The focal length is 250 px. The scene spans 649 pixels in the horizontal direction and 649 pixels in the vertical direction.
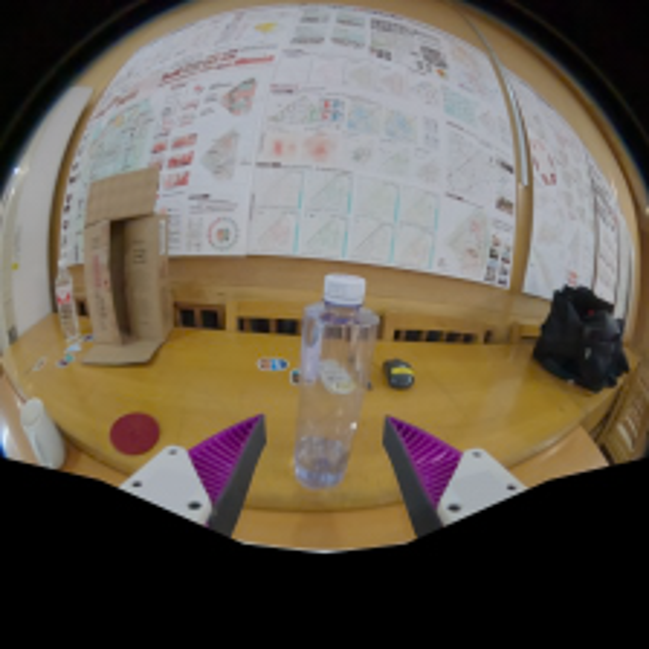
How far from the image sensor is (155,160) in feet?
1.55

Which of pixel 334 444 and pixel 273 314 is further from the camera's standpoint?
pixel 273 314

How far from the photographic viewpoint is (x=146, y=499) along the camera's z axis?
53mm

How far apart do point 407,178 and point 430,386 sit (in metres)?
0.52

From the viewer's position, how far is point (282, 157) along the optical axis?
0.52 meters

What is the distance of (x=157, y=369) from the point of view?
416 mm

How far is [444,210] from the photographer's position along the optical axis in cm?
59.8

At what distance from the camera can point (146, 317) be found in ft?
1.57

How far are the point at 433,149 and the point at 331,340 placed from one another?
67.5 centimetres

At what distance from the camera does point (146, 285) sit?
45.6 centimetres

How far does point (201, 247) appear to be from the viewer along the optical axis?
576mm

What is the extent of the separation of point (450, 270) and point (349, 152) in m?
0.43

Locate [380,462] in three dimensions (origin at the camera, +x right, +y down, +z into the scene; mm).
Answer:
(74, 183, 293)

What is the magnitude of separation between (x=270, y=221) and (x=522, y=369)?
2.657ft

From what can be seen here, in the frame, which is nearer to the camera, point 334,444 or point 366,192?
point 334,444

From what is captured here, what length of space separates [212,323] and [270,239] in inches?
11.77

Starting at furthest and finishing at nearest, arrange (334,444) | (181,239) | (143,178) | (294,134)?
(181,239), (294,134), (143,178), (334,444)

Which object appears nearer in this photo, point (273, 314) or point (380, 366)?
point (380, 366)

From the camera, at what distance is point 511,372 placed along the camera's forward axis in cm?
54.6

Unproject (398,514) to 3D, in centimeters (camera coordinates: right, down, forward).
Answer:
(9.6, 24.8, 24.8)

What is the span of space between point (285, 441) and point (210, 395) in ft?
0.52

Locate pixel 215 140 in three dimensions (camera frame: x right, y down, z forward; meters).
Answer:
(-0.284, -0.477, 0.481)

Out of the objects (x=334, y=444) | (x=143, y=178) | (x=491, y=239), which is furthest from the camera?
(x=491, y=239)
